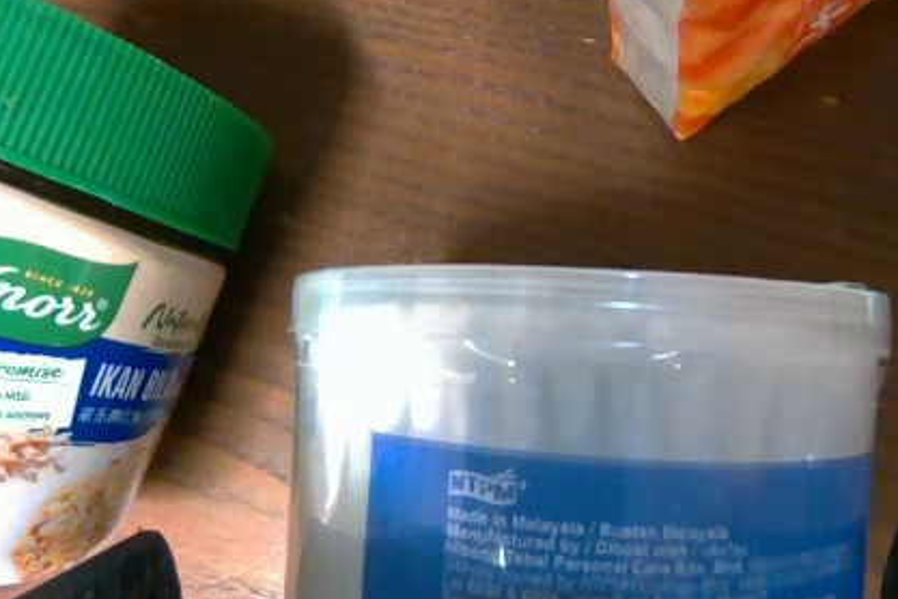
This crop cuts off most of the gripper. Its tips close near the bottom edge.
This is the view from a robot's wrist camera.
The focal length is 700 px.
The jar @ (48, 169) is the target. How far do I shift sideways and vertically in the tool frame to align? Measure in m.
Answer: You'd move 0.064 m to the left and 0.053 m up.
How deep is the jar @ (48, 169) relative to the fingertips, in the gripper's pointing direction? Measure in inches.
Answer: 0.9 in more.
